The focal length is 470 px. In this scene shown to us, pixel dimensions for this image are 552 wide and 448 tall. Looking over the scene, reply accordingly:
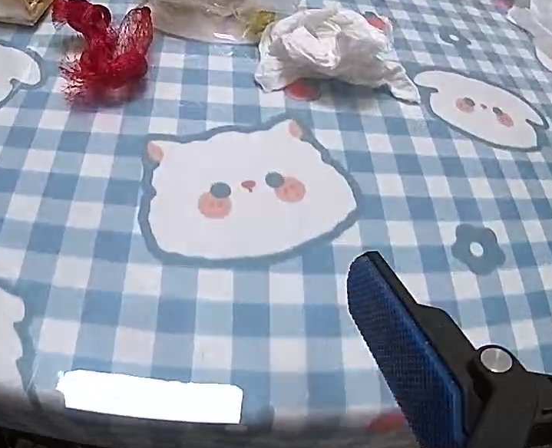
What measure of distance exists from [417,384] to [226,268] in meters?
0.122

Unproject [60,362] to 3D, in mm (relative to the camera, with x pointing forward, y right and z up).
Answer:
(160, -77, -55)

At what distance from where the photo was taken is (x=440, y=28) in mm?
351

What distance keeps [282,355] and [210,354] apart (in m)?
0.028

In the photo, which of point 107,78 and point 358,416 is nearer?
point 358,416

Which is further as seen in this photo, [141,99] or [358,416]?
[141,99]

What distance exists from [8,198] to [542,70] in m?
0.404

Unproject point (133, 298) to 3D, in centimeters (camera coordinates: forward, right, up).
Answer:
(18.2, -5.5, -3.1)

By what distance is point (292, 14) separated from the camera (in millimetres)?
277

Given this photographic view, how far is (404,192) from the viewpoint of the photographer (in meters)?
0.241

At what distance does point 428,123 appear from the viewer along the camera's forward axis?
27.6cm

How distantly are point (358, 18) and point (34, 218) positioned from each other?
0.698ft

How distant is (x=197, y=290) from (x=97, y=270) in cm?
4.2

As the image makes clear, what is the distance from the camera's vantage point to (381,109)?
0.903ft

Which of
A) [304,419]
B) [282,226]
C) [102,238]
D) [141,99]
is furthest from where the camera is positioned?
[141,99]

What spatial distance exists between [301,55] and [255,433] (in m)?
0.190

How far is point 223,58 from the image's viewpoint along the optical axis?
277 millimetres

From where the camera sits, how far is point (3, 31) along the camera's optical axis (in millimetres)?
260

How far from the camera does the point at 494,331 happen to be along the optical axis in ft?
0.668

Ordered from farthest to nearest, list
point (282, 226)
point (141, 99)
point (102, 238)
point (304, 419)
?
point (141, 99), point (282, 226), point (102, 238), point (304, 419)

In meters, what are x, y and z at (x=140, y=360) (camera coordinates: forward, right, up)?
(0.169, -0.048, -0.053)

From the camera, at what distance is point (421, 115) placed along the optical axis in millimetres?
279

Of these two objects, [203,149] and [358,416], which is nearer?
[358,416]
